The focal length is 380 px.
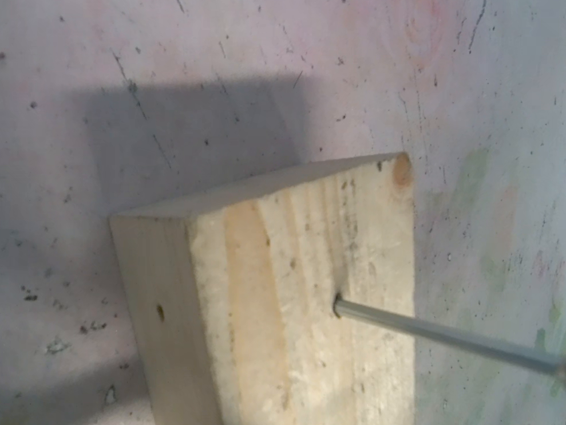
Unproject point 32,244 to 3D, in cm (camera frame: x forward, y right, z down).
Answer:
(8.2, -6.0, 0.7)

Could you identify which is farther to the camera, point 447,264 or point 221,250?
point 447,264

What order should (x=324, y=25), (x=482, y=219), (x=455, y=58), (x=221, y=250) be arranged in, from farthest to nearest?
(x=482, y=219) → (x=455, y=58) → (x=324, y=25) → (x=221, y=250)

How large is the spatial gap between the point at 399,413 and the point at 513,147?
22.3cm

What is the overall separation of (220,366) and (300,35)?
0.367ft

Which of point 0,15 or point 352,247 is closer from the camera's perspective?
point 0,15

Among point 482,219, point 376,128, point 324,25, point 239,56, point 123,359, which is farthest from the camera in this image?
point 482,219

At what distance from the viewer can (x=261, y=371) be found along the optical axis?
0.08 meters

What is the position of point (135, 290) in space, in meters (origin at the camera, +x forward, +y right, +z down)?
(0.094, -0.039, 0.019)

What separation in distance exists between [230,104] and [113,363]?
81mm

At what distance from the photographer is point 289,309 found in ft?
0.29

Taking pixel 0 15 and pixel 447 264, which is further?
pixel 447 264

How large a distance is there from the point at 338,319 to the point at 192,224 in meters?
0.05

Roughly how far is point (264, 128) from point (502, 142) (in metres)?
0.20

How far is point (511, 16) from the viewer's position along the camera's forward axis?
10.81 inches

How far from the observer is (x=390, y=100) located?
0.19m

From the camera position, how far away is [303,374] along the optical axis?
93 mm

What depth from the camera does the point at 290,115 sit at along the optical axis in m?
0.14

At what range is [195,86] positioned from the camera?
4.52 inches

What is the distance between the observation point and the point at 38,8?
8.4 cm

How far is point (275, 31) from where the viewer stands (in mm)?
137

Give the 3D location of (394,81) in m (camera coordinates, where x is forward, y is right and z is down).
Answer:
(0.191, 0.044, -0.050)

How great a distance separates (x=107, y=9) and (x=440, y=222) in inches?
7.69
